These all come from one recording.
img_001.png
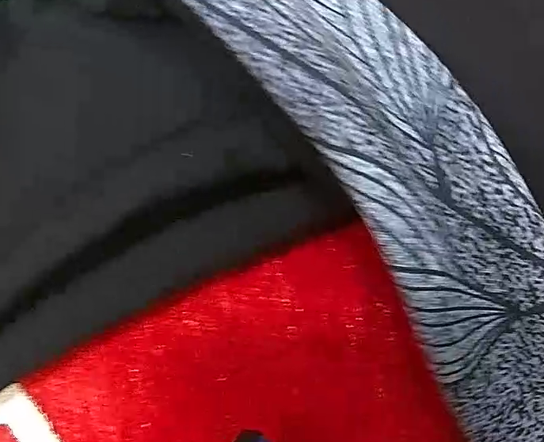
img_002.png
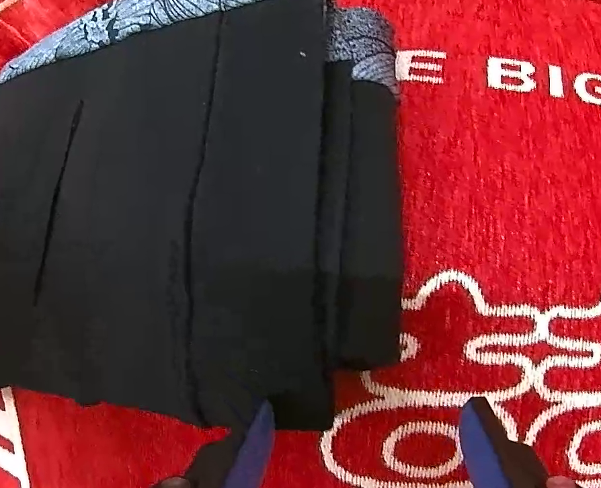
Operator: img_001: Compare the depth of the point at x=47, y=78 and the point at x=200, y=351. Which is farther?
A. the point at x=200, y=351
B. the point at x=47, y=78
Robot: B
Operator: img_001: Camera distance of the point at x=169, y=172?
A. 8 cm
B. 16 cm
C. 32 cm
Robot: B
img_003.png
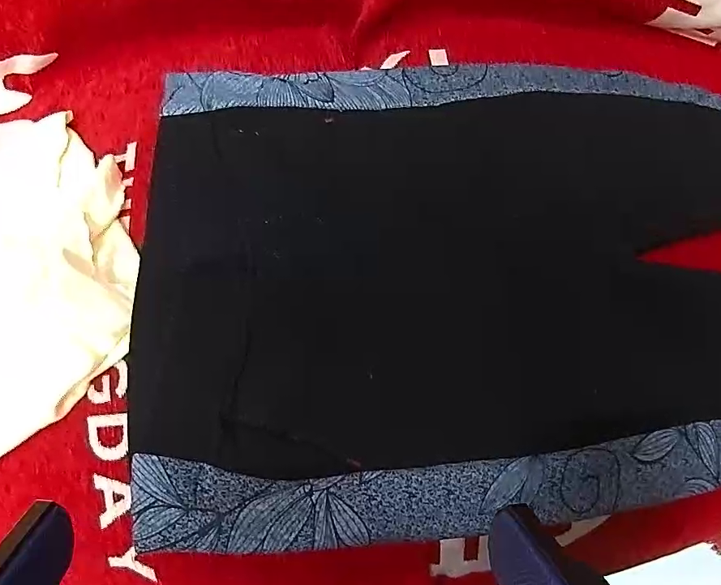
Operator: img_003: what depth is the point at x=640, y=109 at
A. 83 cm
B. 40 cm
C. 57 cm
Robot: B
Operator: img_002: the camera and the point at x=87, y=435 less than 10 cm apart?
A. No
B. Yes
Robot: A
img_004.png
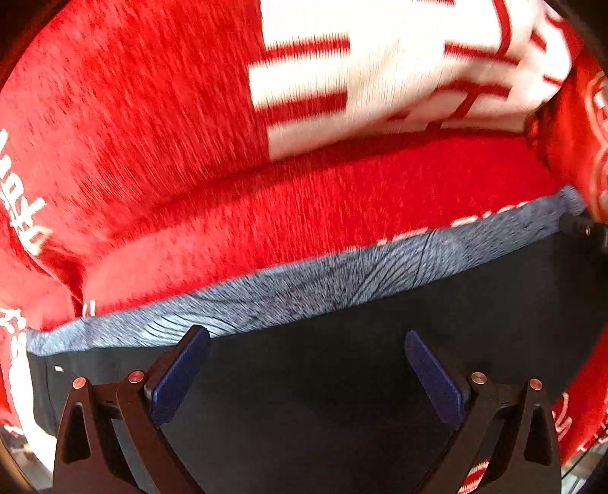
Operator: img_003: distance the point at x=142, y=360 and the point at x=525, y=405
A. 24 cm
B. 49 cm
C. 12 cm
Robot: A
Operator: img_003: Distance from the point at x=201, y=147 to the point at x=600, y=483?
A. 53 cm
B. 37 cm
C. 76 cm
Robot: B
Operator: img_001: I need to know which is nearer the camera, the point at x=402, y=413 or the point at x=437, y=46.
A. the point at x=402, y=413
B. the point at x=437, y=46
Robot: A
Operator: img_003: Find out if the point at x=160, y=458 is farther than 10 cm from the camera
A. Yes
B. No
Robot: A
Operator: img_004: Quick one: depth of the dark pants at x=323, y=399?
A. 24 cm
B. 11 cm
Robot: B
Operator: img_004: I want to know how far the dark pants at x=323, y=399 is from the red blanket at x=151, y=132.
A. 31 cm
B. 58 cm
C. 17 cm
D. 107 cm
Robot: C
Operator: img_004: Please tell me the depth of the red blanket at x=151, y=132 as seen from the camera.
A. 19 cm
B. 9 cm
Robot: B
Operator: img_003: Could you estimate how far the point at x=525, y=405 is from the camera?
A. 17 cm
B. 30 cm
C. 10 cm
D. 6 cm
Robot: B
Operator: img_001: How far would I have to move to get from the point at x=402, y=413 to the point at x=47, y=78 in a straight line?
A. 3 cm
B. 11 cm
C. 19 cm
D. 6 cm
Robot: C
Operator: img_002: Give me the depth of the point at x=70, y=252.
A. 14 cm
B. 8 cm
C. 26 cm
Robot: A
